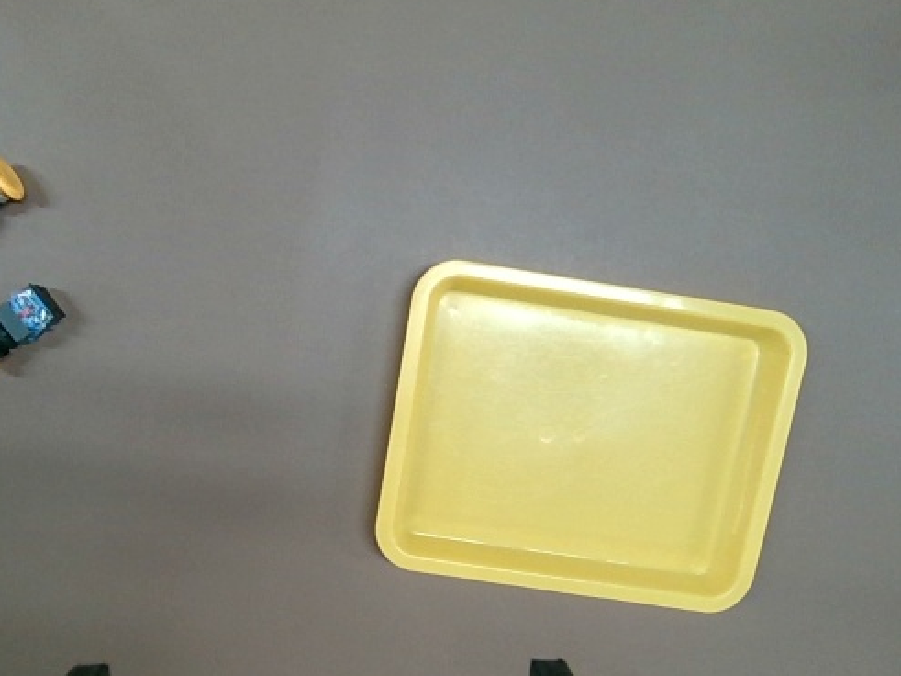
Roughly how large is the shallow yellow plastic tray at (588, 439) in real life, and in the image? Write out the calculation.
Actual size ≈ 33.2 cm
Edges: (394, 408), (776, 470)
Apparent size = √((776 − 394)² + (470 − 408)²) = 387 px
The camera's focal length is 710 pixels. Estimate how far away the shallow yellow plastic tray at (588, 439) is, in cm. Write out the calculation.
Depth = focal length × actual size ÷ apparent size = 710 × 33.2 ÷ 387 = 60.9 cm
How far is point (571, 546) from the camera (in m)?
0.635
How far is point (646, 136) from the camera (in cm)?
58.3
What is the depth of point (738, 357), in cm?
61.1
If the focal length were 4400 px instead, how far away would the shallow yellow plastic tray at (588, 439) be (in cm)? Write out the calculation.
Depth = focal length × actual size ÷ apparent size = 4400 × 33.2 ÷ 387 = 377.5 cm
